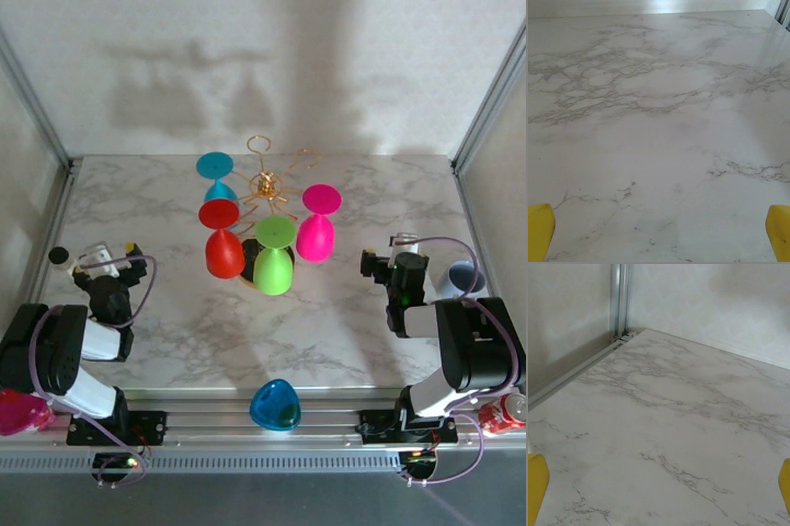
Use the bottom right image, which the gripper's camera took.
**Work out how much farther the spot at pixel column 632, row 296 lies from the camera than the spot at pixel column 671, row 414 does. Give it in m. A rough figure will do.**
0.21 metres

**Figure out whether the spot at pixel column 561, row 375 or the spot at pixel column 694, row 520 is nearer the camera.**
the spot at pixel column 694, row 520

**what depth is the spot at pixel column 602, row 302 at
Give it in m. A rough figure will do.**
0.48 metres

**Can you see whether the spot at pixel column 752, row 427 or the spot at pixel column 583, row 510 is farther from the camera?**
the spot at pixel column 752, row 427

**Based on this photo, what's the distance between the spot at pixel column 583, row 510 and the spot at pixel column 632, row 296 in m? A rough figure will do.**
0.45 metres

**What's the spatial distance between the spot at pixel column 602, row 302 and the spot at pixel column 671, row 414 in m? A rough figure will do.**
0.31 metres

